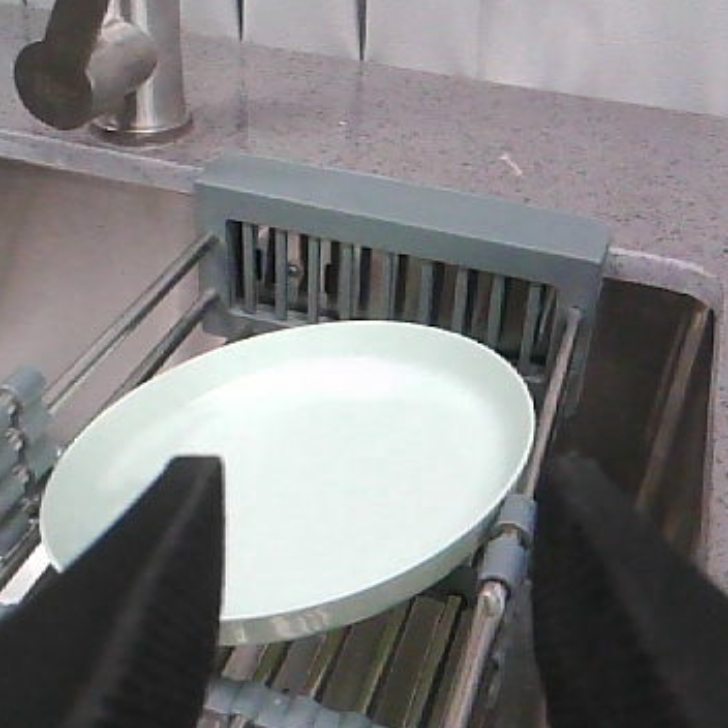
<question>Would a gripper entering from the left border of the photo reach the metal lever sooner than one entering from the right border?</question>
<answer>Yes</answer>
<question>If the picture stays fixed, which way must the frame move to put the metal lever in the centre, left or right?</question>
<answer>Left</answer>
